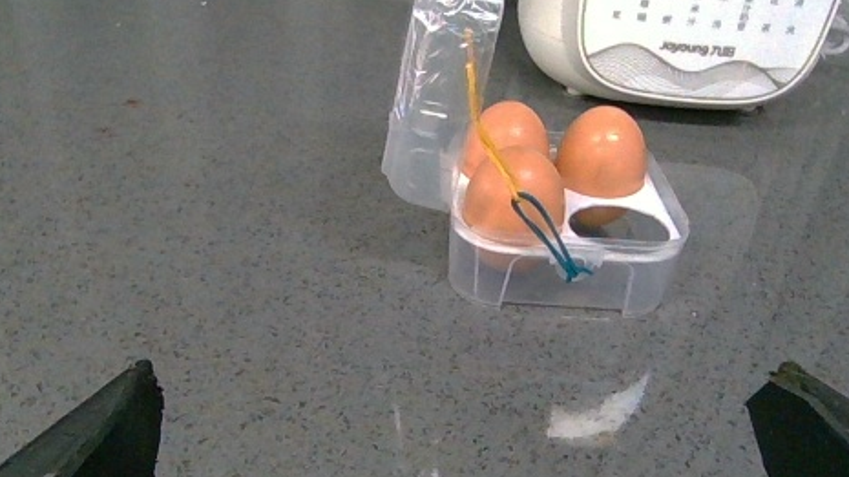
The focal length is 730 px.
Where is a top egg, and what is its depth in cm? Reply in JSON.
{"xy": [601, 161], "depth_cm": 33.2}
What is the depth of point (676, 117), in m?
0.51
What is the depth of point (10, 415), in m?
0.25
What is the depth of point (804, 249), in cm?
37.1
